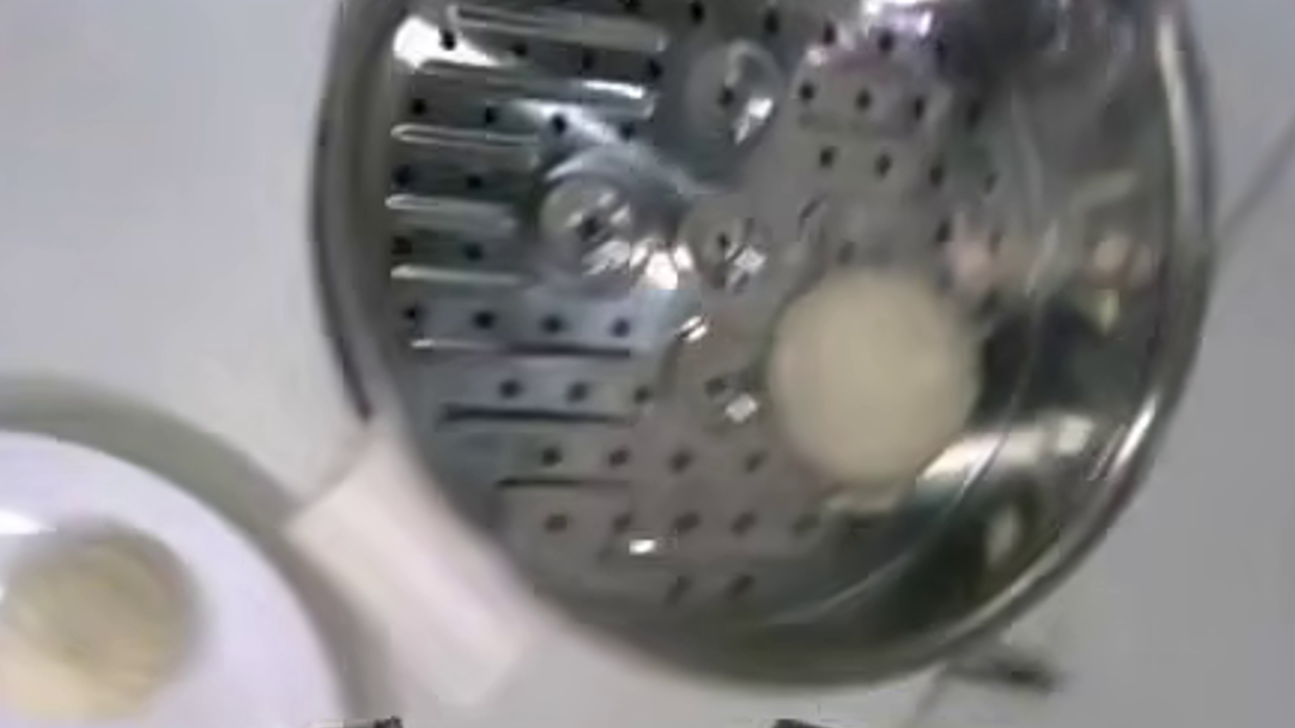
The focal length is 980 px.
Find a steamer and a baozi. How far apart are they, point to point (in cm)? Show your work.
Steamer: pixel (565, 314), depth ~ 34.8 cm
Baozi: pixel (869, 368), depth ~ 34.4 cm
Offset in the image plane ~ 10.9 cm
Depth offset = 34.8 - 34.4 = 0.4 cm
Straight-line distance = sqrt(offset in the image plane**2 + depth offset**2) = sqrt(10.9**2 + 0.4**2) = 10.9 cm
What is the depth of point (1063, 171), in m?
0.387
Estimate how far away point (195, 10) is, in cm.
44.8
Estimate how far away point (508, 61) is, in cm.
33.9
